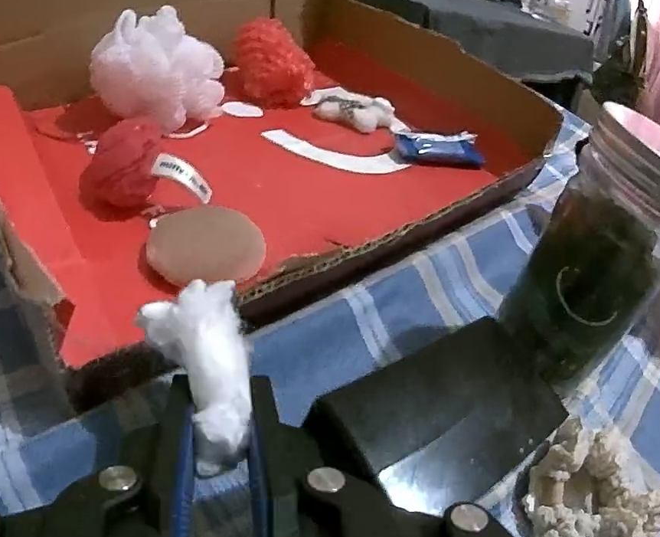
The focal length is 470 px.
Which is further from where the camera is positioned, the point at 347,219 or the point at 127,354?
the point at 347,219

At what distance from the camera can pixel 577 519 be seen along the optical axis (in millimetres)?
146

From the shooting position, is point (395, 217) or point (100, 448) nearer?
point (100, 448)

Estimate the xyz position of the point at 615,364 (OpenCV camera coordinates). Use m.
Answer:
(0.171, 0.053, 0.234)

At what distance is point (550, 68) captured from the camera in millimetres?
1312

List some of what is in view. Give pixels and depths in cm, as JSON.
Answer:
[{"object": "red yarn ball", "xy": [123, 165], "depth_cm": 21.2}, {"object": "black box", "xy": [441, 414], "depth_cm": 10.9}, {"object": "cardboard box", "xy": [368, 261], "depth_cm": 20.5}, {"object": "red pouf", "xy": [272, 62], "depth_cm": 34.1}, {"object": "white bath pouf", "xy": [158, 66], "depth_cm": 25.6}, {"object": "white cotton tuft", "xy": [211, 361], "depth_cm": 10.7}]

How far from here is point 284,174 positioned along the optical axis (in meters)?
0.282

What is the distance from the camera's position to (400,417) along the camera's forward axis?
0.346ft

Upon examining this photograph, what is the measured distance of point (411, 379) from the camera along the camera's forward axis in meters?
0.114

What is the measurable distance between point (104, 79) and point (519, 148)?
0.309 meters

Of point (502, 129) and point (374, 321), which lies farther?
point (502, 129)

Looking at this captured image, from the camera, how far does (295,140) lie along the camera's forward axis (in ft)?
1.038

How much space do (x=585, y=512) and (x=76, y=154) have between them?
335 millimetres

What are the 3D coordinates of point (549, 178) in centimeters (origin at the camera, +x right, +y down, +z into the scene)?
(20.3, -7.9, 38.9)

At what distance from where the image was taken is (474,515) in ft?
0.239

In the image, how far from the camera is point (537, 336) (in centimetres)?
18.2

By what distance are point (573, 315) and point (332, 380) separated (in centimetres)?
10.0

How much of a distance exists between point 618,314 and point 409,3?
0.840m
